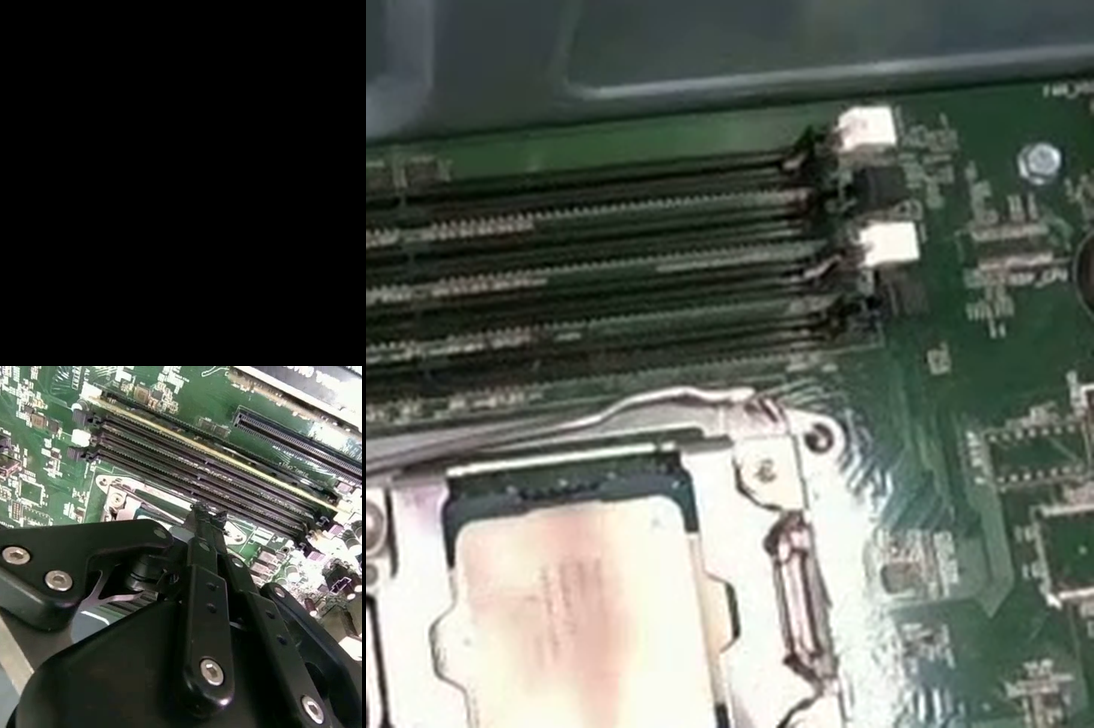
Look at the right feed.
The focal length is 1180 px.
Question: Taking 17 inches as the threshold, is the point at (x=843, y=548) beyond it from the camera?
Answer: No.

Question: For this image, determine the depth of the cpu cover near (x=803, y=619). Use inches.
Answer: The z-distance from the camera to the cpu cover near (x=803, y=619) is 7.9 inches.

Question: what is distance of the point at (x=418, y=111) to the camera
Use inches.
Answer: The point at (x=418, y=111) has a depth from the camera of 8.0 inches.

Question: In the actual world, the cpu cover near (x=803, y=619) is how far from the point at (x=843, y=548), in inches?
Answer: Straight-line distance, the cpu cover near (x=803, y=619) to the point at (x=843, y=548): 0.7 inches.

Question: What's the camera's distance to the point at (x=747, y=405), in inches?
Answer: The camera sees the point at (x=747, y=405) at a depth of 8.3 inches.

Question: What depth does the camera see the point at (x=803, y=28) at, in inches?
Answer: The point at (x=803, y=28) lies at roughly 8.2 inches from the camera.

